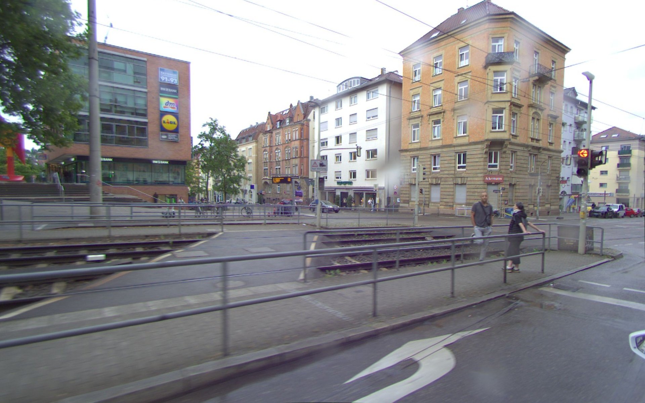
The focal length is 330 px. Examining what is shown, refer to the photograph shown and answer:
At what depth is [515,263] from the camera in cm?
797

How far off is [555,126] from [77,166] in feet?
184

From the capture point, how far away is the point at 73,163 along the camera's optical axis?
35757 millimetres

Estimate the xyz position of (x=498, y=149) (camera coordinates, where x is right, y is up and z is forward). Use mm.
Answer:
(17754, 5335, 33910)

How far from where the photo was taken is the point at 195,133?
4843cm

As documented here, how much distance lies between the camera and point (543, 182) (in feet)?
130

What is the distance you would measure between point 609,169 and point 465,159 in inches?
2524

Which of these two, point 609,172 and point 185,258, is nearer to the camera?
point 185,258

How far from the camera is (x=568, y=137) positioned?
52.8 meters

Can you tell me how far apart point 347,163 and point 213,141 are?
20.4 m

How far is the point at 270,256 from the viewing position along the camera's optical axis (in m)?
8.13

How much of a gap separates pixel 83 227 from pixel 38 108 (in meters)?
9.35

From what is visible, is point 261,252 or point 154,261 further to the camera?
point 261,252

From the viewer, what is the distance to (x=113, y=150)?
116ft

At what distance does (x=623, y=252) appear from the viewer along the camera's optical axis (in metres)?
10.7

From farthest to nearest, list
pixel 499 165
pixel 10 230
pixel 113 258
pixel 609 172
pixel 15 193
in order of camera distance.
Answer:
pixel 609 172, pixel 499 165, pixel 15 193, pixel 10 230, pixel 113 258

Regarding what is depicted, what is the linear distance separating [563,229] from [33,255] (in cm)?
1528

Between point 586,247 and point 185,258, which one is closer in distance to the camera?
point 185,258

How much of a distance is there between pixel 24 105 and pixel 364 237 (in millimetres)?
19917

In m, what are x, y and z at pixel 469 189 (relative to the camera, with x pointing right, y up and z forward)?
(15.39, 1.46, 35.33)

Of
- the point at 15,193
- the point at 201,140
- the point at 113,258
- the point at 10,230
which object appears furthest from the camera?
the point at 201,140

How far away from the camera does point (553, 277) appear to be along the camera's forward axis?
23.0 feet

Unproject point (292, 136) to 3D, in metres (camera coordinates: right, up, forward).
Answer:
(-6.23, 12.62, 64.20)
